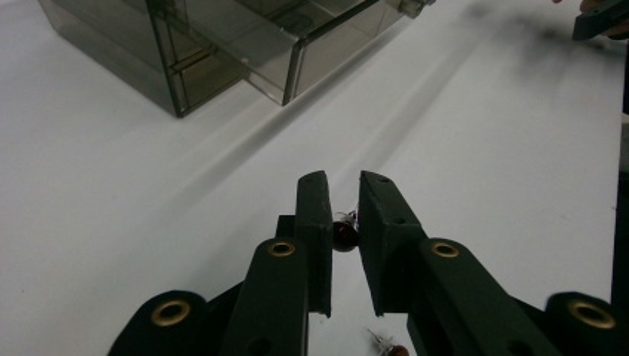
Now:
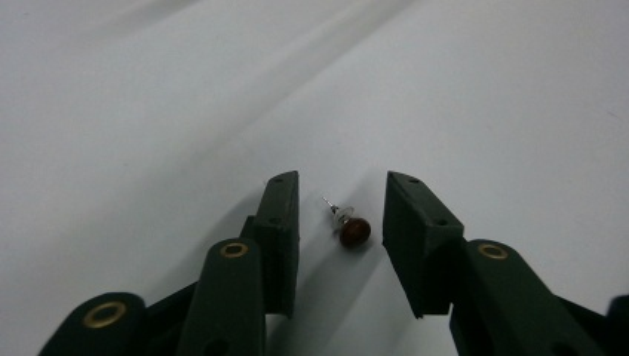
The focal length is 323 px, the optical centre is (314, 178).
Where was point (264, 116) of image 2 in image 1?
hidden
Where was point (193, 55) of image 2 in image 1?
[244, 212]
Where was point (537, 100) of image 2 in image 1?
[507, 213]
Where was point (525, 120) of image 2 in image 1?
[502, 233]
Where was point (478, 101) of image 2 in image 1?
[464, 221]
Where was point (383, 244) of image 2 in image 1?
on the gripper
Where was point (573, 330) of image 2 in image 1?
on the gripper
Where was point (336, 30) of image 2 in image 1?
[348, 174]
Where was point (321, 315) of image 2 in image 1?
out of view
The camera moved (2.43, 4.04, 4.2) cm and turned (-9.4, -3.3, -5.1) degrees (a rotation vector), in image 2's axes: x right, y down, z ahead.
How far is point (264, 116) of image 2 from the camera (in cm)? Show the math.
Same point in image 1: hidden, so can't triangulate
Depth ~ 13.4 cm
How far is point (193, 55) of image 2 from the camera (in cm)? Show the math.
Same point in image 1: (244, 212)
Lens distortion: small
With the camera's turn undone = (244, 212) rotated by (9.4, 3.3, 5.1) degrees = (263, 153)
Shift in y = 153 - 55 = 98 px
Pixels from centre = 153 - 178 = -25 px
Depth = (focal length * move down - pixels from centre * move ahead) / shift = (323 * 4.04 - (-25) * 4.2) / 98 = (1304.92 - (-105)) / 98 = 1409.92 / 98 = 14.4 cm
